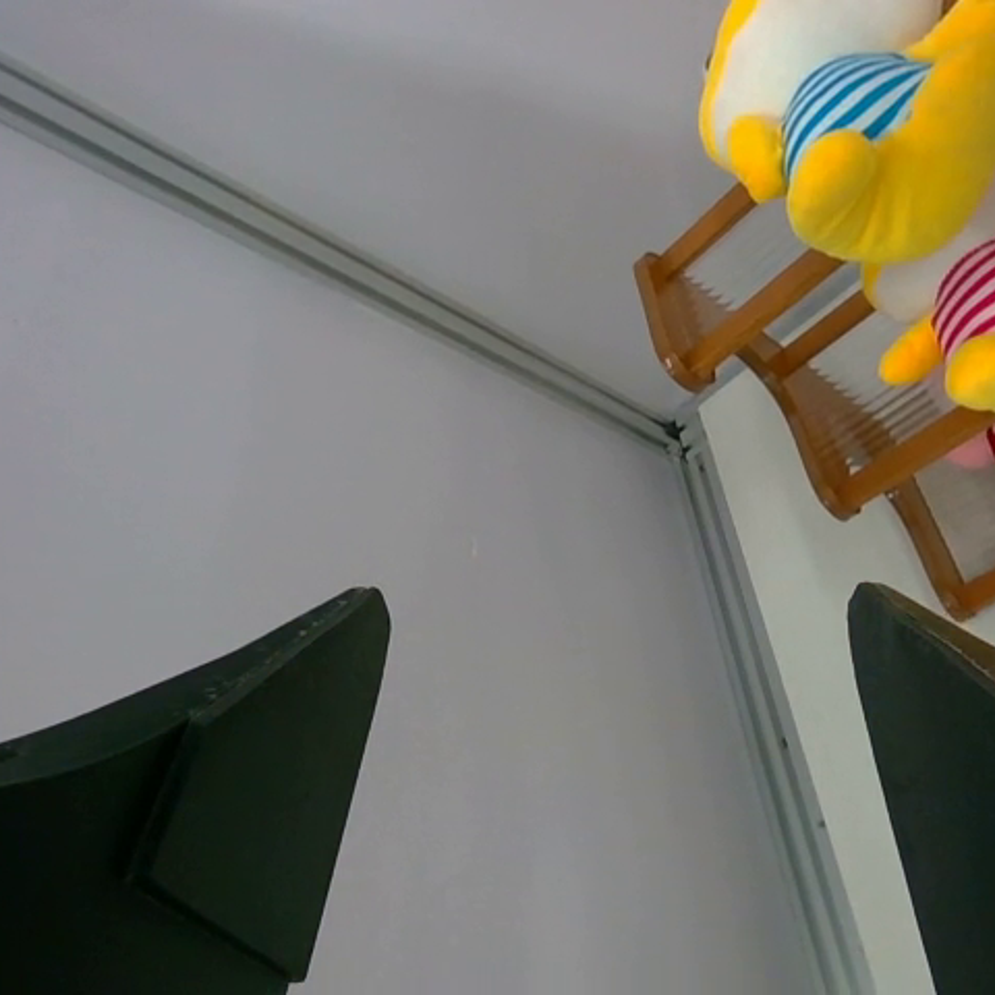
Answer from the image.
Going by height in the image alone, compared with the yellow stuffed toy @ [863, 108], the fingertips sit lower.
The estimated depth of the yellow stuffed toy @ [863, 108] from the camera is 31.7 cm.
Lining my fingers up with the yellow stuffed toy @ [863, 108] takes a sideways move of 9.7 cm right.
